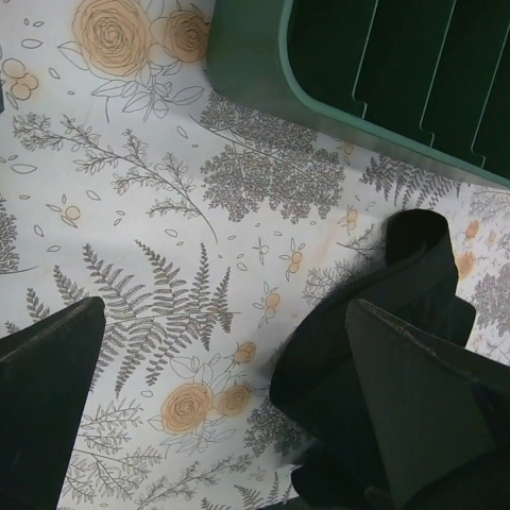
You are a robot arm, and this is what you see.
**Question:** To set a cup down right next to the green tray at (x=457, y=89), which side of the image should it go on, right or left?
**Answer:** Right.

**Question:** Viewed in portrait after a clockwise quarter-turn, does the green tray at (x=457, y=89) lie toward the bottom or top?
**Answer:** Bottom.

